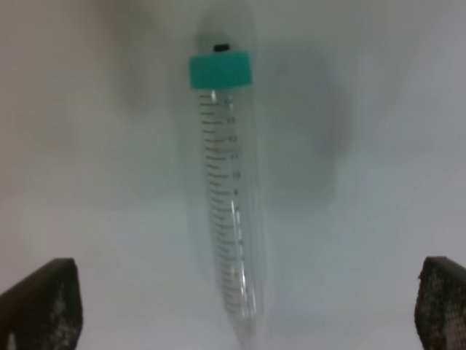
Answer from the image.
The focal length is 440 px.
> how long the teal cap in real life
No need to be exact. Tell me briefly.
Around 21 millimetres long.
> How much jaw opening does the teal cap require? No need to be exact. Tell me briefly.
Just about 12 millimetres.
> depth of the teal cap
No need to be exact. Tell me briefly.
It's roughly 148 millimetres from the lens.
